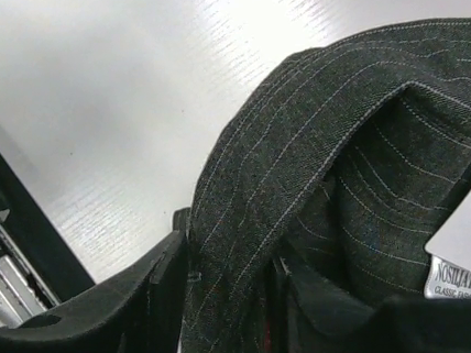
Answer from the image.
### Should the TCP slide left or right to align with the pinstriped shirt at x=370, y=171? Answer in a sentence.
To line up with the pinstriped shirt, the gripper must shift right.

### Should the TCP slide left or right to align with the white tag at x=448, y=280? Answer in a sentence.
To line up with the white tag at x=448, y=280, the gripper must shift right.

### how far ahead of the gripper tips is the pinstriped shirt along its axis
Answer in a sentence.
The approach depth from the fingertips to the pinstriped shirt is about 1.5 centimeters.

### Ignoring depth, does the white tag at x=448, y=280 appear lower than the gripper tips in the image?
Yes.

